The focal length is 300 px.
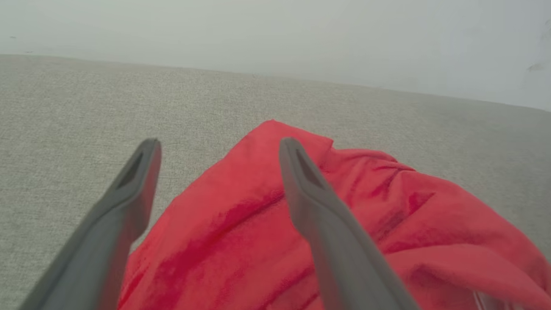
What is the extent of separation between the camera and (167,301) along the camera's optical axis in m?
0.161

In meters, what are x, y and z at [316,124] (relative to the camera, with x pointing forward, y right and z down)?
(0.341, 0.044, -0.034)

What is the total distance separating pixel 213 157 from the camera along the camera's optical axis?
0.865 feet

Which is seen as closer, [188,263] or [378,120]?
[188,263]

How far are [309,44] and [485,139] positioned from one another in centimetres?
33.1

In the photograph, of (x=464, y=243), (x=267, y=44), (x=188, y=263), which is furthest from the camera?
(x=267, y=44)

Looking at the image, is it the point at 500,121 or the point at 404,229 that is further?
the point at 500,121

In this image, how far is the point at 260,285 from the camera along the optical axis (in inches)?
6.83

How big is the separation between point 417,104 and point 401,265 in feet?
1.030

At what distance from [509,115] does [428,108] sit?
0.541ft

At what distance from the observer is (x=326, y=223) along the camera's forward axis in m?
0.078

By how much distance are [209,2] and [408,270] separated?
0.496 m

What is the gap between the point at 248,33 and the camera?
550mm

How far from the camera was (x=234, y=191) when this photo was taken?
21.0 cm

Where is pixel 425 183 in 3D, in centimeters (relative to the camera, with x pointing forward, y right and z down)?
(25.8, 11.7, 2.2)

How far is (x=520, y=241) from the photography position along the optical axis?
0.222 meters

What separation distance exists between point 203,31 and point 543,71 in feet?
2.535

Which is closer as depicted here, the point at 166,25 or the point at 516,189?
the point at 516,189

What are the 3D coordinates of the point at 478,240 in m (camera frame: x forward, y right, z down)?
(0.219, 0.133, 0.056)

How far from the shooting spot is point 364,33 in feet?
1.946

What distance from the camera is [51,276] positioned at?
0.178ft

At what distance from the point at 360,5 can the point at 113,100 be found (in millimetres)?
473

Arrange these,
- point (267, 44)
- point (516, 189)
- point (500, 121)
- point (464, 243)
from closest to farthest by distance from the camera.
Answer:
point (464, 243), point (516, 189), point (500, 121), point (267, 44)
